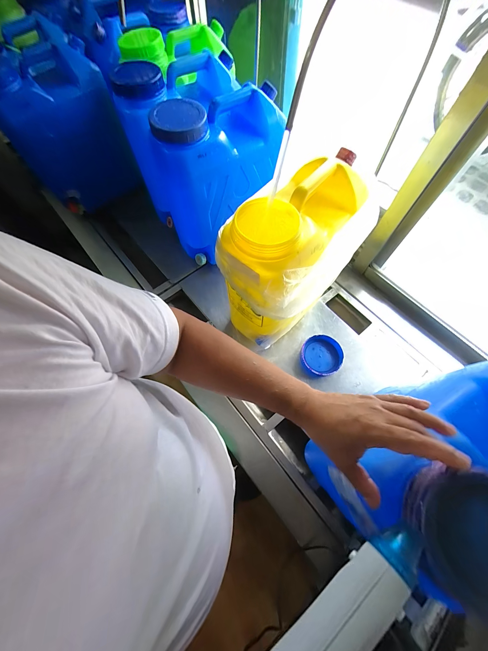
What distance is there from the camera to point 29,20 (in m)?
0.78

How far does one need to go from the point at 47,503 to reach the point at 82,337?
0.10m

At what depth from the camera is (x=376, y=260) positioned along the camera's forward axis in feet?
2.48

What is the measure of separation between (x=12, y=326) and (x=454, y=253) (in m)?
1.53

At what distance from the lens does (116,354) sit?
0.729 feet

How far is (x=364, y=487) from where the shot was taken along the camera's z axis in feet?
0.88

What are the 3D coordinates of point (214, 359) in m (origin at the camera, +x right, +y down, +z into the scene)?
(-0.038, 0.044, 0.322)

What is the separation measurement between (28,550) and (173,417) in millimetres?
187

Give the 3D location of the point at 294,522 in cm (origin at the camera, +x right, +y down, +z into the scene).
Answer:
(11.6, 45.6, 56.7)

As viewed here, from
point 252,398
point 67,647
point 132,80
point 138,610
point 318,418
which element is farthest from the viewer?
point 132,80

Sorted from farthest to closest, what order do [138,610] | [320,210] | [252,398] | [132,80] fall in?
[132,80] > [320,210] > [252,398] > [138,610]

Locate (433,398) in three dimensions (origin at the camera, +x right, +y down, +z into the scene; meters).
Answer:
(0.296, 0.113, 0.383)

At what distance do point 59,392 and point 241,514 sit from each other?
1.25 meters

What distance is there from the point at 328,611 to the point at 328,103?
70.04 inches

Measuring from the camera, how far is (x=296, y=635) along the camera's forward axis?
205 mm

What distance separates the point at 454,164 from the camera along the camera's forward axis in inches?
19.24

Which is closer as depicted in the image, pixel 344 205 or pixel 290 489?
pixel 344 205

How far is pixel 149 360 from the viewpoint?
0.27m

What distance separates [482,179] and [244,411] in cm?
182.3

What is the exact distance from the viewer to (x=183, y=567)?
0.779 ft

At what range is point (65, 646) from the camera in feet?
0.47

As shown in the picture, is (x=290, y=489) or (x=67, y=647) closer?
(x=67, y=647)

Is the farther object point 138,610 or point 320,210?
point 320,210
